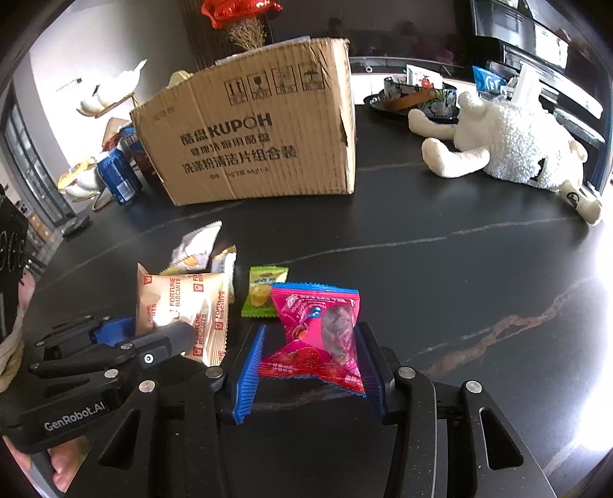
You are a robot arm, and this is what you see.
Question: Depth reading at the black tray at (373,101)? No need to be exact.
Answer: 395 millimeters

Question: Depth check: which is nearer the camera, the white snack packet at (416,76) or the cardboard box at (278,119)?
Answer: the cardboard box

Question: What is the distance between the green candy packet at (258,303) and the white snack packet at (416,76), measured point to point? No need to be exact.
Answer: 448 millimeters

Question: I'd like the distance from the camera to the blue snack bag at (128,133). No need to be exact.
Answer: 290 millimeters

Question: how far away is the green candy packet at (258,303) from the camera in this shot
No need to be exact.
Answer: 162 millimeters

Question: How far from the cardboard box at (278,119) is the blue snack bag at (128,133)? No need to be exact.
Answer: 357 millimeters

